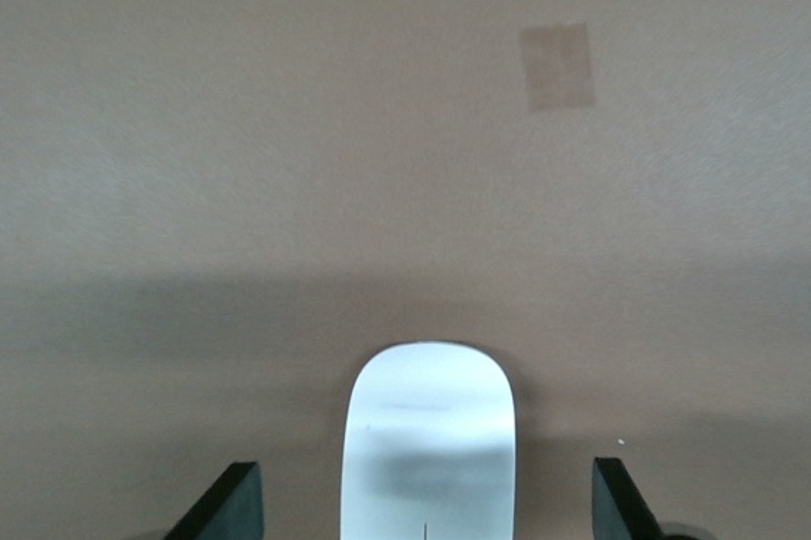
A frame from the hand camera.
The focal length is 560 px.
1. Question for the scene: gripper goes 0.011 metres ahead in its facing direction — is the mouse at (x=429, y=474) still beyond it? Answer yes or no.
yes
